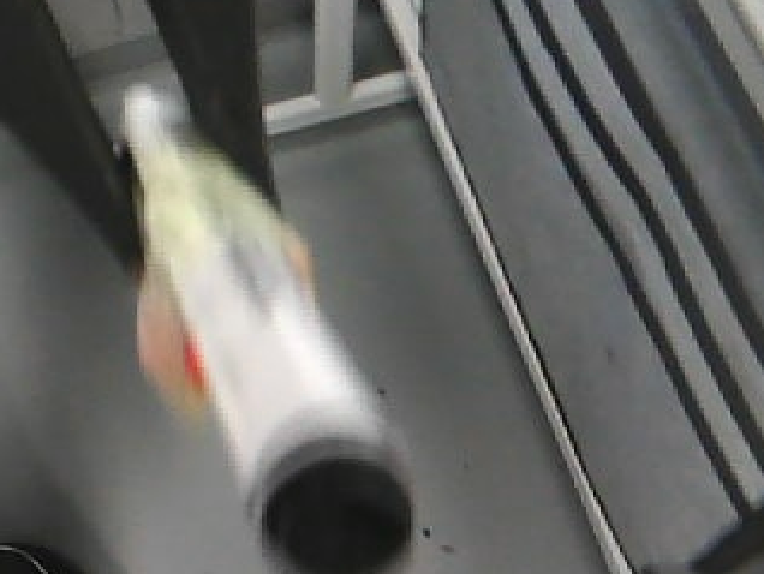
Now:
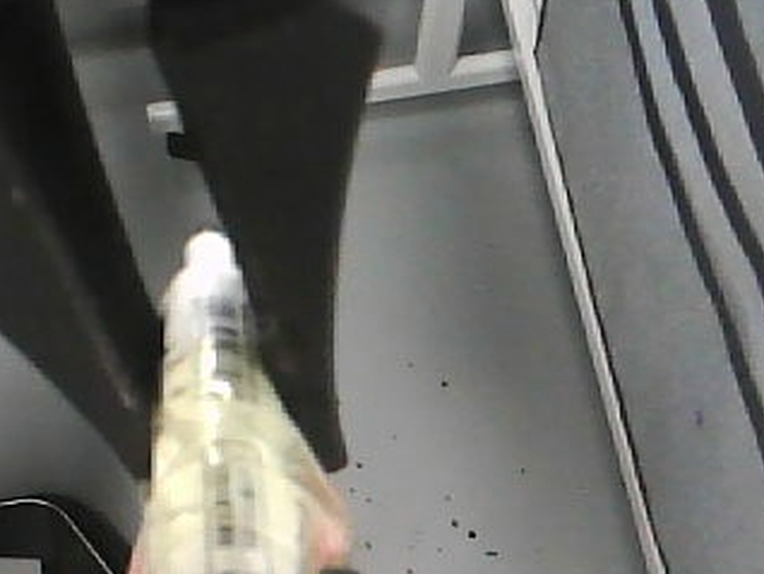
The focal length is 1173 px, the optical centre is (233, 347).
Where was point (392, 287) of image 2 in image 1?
[321, 304]
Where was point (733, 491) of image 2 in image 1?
[648, 411]
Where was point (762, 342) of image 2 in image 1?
[652, 264]
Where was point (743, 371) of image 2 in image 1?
[640, 296]
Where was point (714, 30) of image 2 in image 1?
out of view
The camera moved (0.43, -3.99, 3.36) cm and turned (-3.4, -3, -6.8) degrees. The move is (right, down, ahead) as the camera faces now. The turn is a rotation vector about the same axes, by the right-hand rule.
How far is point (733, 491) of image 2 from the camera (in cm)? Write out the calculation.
Same point in image 1: (648, 411)
Lens distortion: small
With the camera's turn undone = (648, 411) rotated by (3.4, 3, 6.8) degrees = (710, 395)
Disparity in y = 395 − 491 = -96 px
Pixels from centre = 395 − 347 = 48 px
Depth = (focal length × move down − pixels from centre × move ahead) / disparity = (1173 × (-3.99) − 48 × 3.36) / (-96) = (-4680.27 − 161.28) / (-96) = -4841.55 / (-96) = 50.4 cm
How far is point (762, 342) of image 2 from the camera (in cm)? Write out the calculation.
Same point in image 1: (652, 264)
Lens distortion: small
With the camera's turn undone = (652, 264) rotated by (3.4, 3, 6.8) degrees = (736, 247)
Disparity in y = 247 − 342 = -95 px
Pixels from centre = 247 − 347 = -100 px
Depth = (focal length × move down − pixels from centre × move ahead) / disparity = (1173 × (-3.99) − (-100) × 3.36) / (-95) = (-4680.27 − (-336)) / (-95) = -4344.27 / (-95) = 45.7 cm
